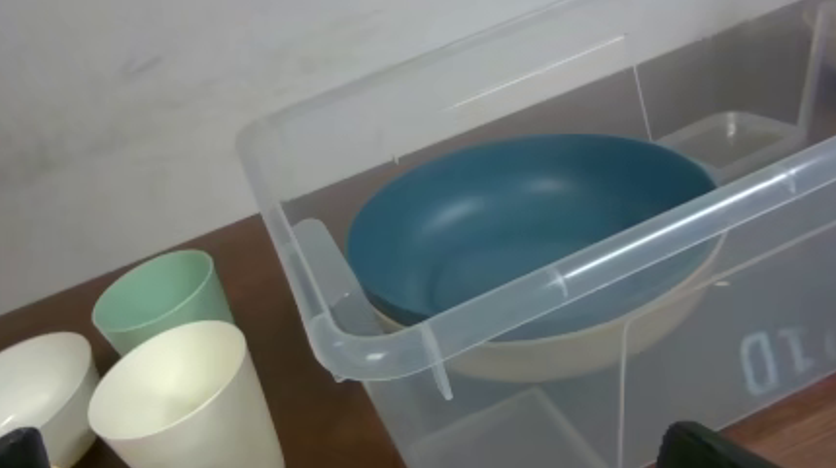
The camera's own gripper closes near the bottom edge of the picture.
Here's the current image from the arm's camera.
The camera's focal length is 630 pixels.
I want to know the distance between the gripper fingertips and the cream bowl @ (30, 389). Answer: about 42.3 centimetres
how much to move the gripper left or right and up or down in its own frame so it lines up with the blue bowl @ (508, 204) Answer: 9.9 centimetres to the right and 9.7 centimetres down
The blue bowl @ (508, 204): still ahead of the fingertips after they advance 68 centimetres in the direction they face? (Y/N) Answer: N
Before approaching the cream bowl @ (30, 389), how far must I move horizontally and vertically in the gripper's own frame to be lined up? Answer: 23.3 centimetres to the left and 21.8 centimetres down
